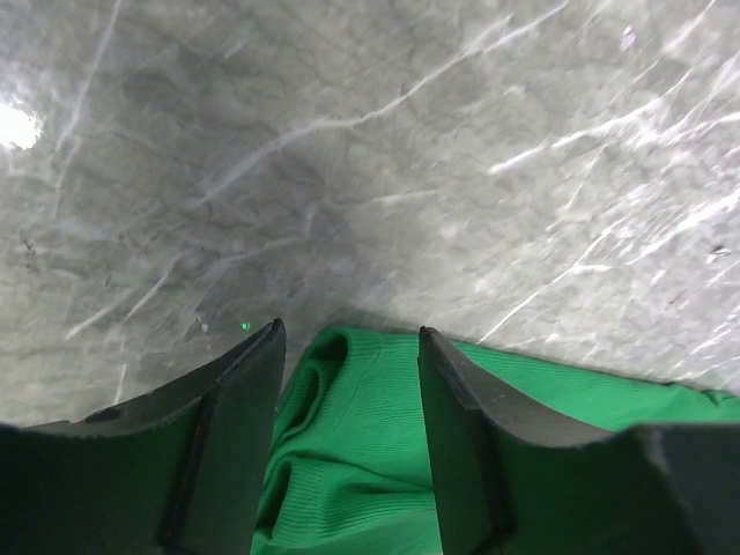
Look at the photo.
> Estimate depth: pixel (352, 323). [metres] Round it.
0.18
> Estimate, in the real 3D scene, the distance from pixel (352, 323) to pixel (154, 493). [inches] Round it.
5
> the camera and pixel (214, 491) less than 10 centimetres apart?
yes
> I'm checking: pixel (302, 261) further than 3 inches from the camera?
yes
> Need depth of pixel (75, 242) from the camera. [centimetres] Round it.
12
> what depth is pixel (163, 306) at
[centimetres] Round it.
14
